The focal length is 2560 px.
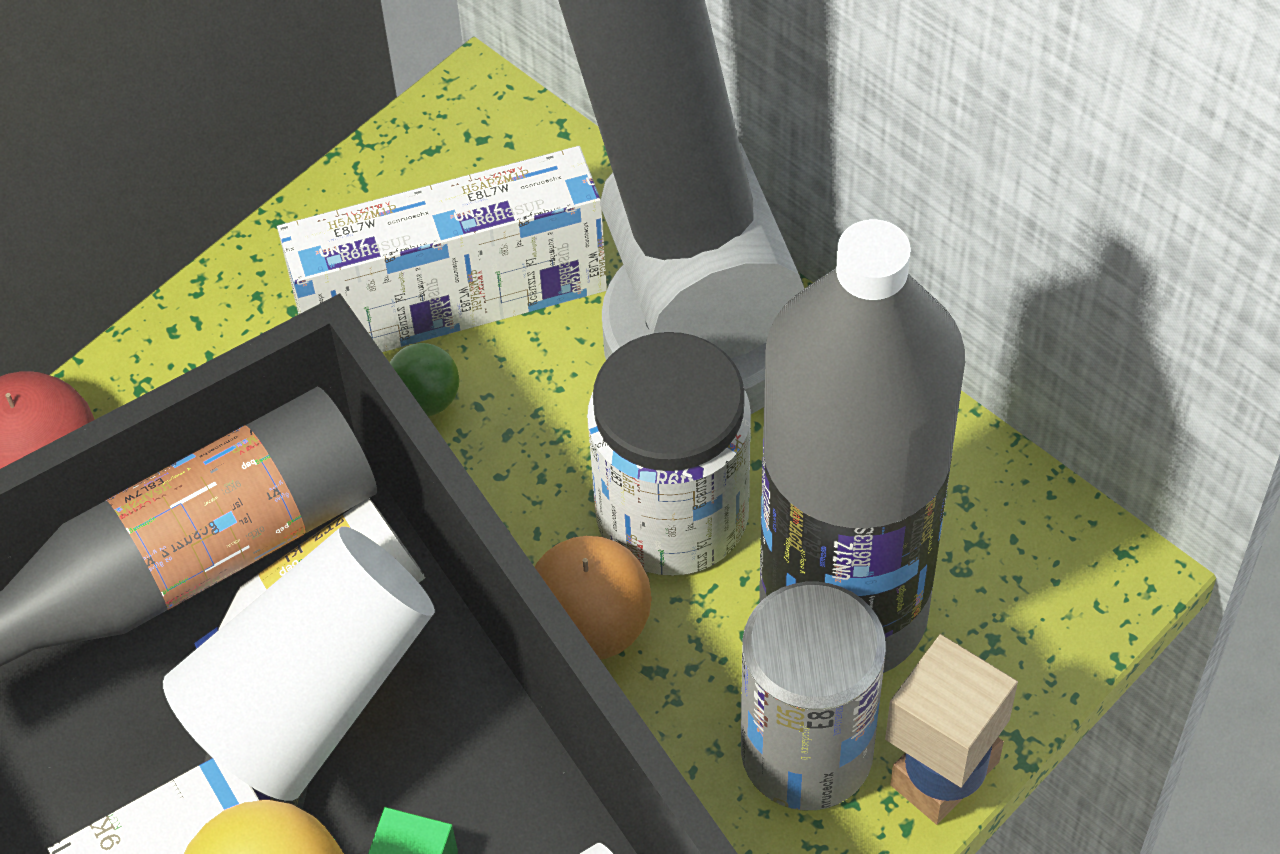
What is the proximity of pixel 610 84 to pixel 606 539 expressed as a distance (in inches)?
9.75

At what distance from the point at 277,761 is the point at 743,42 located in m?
0.440

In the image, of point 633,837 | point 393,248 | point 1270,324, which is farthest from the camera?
point 393,248

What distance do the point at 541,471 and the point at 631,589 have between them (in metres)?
0.123

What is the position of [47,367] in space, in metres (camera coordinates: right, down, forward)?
(-0.373, -0.037, 1.613)

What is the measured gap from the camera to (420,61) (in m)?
2.495

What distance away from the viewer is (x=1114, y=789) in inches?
62.49

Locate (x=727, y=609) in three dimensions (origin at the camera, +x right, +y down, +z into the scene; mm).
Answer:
(45, 95, 1328)

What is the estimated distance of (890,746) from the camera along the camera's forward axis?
1284mm

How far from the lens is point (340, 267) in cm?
134.6

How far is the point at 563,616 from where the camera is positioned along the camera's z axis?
119.2cm

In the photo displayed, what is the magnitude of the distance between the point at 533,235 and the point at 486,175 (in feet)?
0.135

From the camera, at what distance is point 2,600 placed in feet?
3.930

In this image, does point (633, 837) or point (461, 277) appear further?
point (461, 277)

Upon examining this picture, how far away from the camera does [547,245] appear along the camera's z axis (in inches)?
54.54

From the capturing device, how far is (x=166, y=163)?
1.581m

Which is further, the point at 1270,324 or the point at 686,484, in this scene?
the point at 686,484
